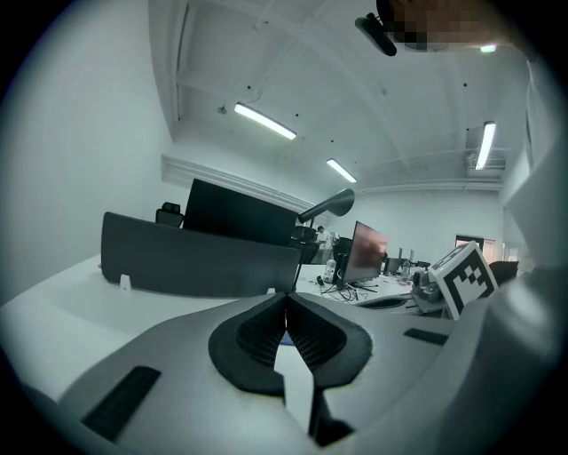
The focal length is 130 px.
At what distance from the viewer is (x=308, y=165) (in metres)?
3.95

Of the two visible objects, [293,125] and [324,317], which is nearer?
[324,317]

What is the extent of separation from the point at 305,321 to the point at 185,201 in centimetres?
360.7

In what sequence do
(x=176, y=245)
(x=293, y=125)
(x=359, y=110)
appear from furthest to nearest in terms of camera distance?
1. (x=293, y=125)
2. (x=359, y=110)
3. (x=176, y=245)

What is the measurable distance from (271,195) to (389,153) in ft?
10.75

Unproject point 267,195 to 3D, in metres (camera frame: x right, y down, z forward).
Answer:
(-0.472, -0.820, 3.564)

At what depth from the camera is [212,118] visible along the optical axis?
245.1 centimetres

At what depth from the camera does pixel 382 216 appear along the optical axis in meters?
3.35

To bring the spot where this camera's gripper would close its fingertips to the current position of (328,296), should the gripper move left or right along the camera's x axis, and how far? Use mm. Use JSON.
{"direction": "right", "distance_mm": 253}

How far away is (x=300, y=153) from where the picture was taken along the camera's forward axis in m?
3.44

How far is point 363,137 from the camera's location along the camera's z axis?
241.1 centimetres

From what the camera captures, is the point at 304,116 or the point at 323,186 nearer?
the point at 304,116

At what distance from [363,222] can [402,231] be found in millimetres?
1158

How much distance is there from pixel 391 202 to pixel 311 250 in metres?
3.24

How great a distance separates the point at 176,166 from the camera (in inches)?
93.14

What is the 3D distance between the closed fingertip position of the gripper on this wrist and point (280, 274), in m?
0.51

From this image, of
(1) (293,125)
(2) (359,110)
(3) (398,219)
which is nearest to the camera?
(2) (359,110)

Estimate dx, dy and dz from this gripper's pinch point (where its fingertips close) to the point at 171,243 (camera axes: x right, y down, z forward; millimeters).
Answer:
(-382, 3, 254)

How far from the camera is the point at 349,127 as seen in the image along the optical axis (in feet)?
7.50

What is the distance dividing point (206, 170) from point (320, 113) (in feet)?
8.70

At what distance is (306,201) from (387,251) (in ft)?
8.84

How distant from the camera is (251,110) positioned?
1.74 meters

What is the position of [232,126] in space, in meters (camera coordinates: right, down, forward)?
(-1.296, -2.442, 2.716)

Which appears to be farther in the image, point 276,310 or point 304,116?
point 304,116

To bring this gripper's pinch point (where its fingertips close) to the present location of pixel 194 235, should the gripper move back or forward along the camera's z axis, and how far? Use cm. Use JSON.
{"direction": "forward", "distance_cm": 29.3}

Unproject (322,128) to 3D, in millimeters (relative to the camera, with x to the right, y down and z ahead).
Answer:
(822, -2138, 2492)

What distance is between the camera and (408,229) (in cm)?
277.5
